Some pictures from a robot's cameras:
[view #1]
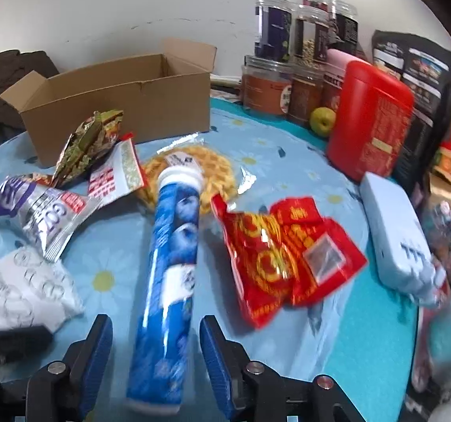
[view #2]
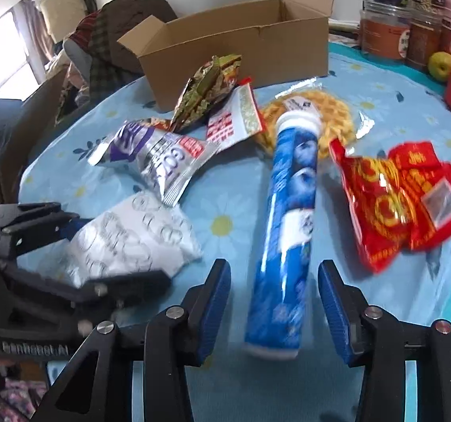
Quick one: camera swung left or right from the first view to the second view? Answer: left
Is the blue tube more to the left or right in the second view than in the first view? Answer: right
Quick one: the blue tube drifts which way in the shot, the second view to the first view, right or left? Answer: left
